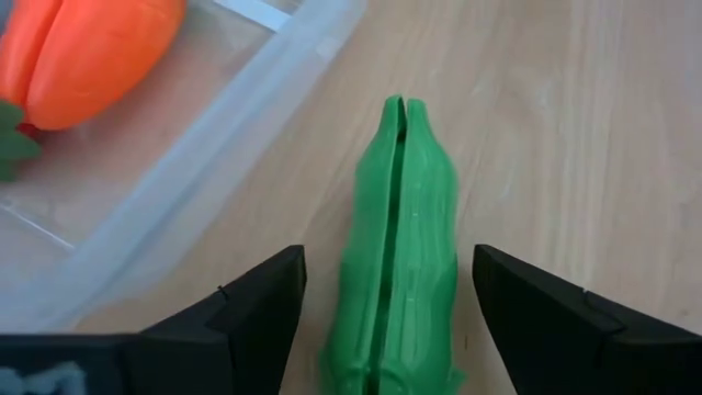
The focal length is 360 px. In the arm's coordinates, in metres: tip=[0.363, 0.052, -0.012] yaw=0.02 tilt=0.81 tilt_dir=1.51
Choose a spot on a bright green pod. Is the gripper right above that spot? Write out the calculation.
Bright green pod: pixel (400, 252)
Where the gripper would land: (387, 258)
Gap right in the picture ≈ -0.002 m
Gap up in the picture ≈ -0.008 m
Picture right, in the arm's axes = (cos(yaw), sin(yaw)) = (cos(0.02), sin(0.02)) = (1.000, 0.020)
Picture up, in the arm's axes = (-sin(yaw), cos(yaw)) = (-0.020, 1.000)
Move = gap right · picture right + gap up · picture up = -0.002 · (1.000, 0.020) + (-0.008) · (-0.020, 1.000) = (-0.002, -0.008) m
New position = tip + move = (0.363, 0.052) + (-0.002, -0.008) = (0.361, 0.044) m
Distance to move = √((-0.002)² + (-0.008)²) = 0.008 m
Lined up (within 0.02 m)? 0.008 < 0.02, so yes
